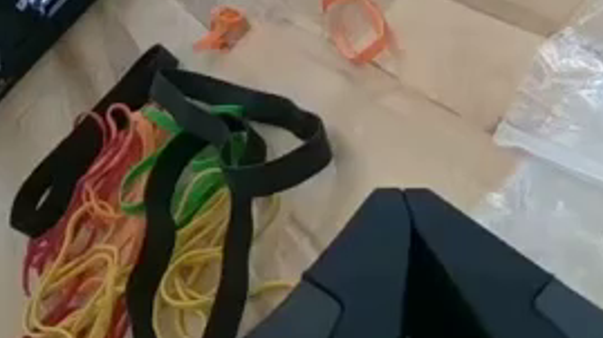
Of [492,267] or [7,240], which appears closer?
[492,267]

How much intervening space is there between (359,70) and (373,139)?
5.0 centimetres

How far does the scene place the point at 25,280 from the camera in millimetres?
450

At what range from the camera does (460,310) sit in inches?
2.92

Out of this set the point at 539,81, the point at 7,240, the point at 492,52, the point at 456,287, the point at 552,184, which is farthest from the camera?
the point at 7,240

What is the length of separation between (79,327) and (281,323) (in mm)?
329

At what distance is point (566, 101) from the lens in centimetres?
24.5

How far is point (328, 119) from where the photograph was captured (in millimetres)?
334

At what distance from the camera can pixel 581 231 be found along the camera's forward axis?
0.701 ft

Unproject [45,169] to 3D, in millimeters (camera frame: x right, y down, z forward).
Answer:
(-167, -1, 488)

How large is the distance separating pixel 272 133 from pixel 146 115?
116mm

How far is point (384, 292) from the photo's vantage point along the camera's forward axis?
7.2cm

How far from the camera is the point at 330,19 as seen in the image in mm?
387

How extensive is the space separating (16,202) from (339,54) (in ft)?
0.818

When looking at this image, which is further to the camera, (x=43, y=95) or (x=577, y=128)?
(x=43, y=95)

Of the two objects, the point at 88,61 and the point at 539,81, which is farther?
the point at 88,61

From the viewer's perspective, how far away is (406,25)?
0.334 m

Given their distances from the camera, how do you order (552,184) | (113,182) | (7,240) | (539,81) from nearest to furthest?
(552,184) < (539,81) < (113,182) < (7,240)

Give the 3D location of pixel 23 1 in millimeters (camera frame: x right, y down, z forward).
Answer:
(-279, -170, 731)

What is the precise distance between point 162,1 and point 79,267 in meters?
0.266

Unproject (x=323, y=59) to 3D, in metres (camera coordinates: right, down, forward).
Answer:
(0.012, -0.056, 0.367)

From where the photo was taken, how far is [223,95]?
1.253 feet

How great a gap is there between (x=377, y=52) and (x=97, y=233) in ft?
0.617
